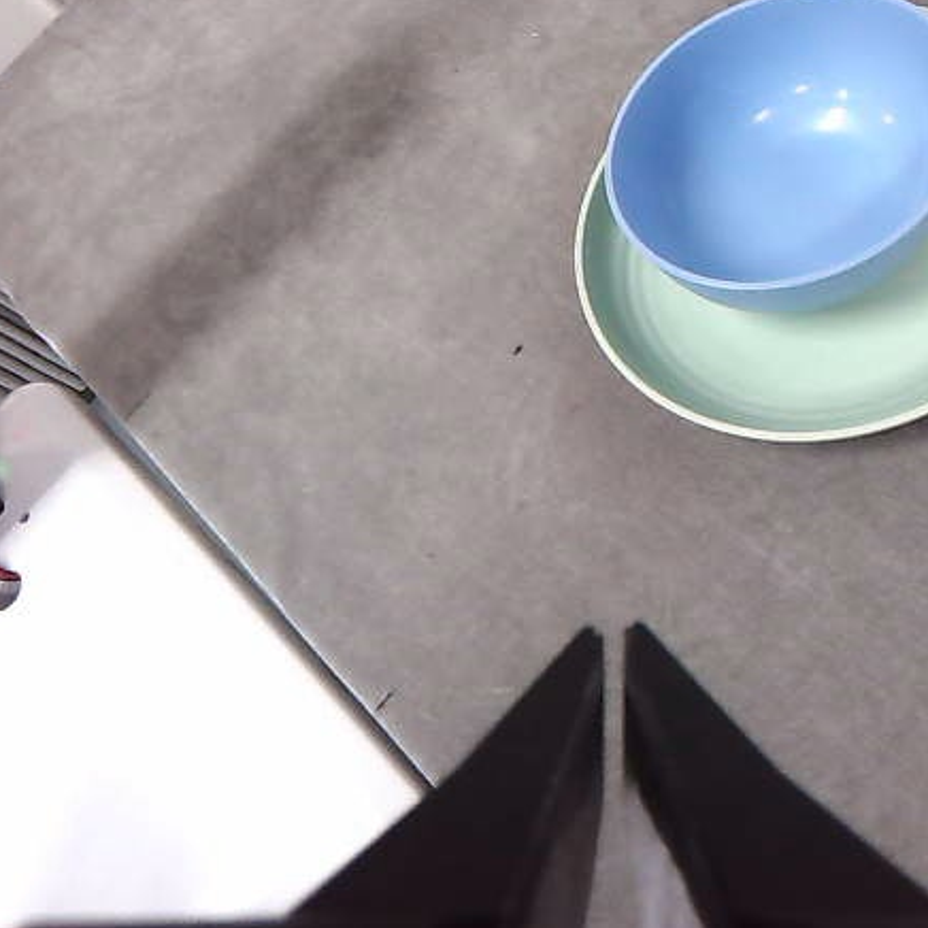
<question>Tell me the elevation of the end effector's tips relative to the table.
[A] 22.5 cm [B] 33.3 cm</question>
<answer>[A] 22.5 cm</answer>
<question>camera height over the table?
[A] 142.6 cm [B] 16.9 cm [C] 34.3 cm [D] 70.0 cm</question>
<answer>[C] 34.3 cm</answer>
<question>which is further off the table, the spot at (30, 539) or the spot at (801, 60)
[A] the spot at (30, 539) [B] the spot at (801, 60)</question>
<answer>[B] the spot at (801, 60)</answer>
